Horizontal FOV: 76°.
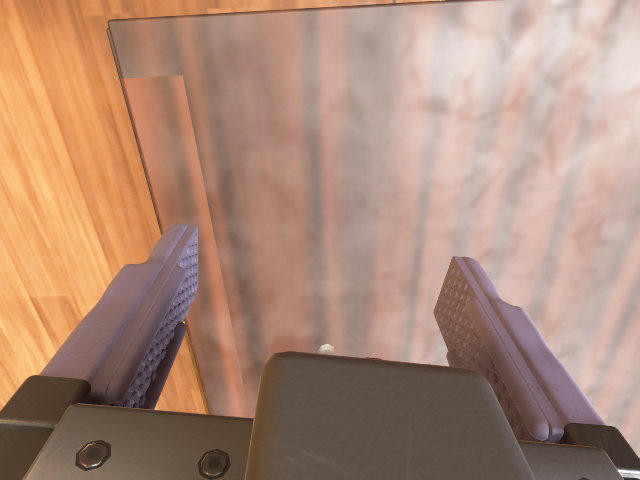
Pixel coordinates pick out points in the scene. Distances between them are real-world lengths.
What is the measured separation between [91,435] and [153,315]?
0.141 feet

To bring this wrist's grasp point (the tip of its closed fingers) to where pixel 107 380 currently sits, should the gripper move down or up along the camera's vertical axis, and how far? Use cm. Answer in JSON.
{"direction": "down", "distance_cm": 1.7}

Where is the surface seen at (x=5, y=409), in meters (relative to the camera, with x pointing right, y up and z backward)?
(-0.057, -0.031, -0.074)

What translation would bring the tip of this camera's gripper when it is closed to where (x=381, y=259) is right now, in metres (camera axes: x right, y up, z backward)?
(0.046, -0.003, -0.157)

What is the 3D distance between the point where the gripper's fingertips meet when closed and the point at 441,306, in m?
0.05

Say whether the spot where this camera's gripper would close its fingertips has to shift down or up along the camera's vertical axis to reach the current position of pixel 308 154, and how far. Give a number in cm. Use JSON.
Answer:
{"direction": "up", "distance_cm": 7.0}

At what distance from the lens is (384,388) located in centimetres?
5.1

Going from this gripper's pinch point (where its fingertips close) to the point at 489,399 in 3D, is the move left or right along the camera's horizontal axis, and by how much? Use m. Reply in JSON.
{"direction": "right", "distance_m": 0.021}

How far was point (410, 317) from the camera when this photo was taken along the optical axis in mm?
343

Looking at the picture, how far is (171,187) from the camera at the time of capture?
11.22 inches

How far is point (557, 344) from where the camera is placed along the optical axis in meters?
0.36

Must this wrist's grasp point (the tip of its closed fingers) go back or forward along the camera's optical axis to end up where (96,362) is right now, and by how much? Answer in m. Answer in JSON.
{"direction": "back", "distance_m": 0.071}

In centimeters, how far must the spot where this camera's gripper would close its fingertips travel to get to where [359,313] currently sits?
19.2

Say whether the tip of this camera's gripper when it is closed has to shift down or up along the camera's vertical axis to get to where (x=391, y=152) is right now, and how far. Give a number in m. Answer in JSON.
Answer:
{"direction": "up", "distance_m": 0.071}

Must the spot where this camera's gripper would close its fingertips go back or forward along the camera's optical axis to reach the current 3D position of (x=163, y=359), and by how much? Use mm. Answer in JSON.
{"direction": "back", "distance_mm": 38}

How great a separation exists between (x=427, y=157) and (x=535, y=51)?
8.7cm

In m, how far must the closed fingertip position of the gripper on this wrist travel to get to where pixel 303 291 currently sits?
0.17

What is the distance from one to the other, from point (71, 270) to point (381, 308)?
1.21 m

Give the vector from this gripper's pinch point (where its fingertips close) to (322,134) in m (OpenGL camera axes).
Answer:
(0.000, 0.082, -0.110)

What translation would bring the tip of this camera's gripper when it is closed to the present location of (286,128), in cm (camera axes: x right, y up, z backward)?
(-2.3, 8.5, -10.8)
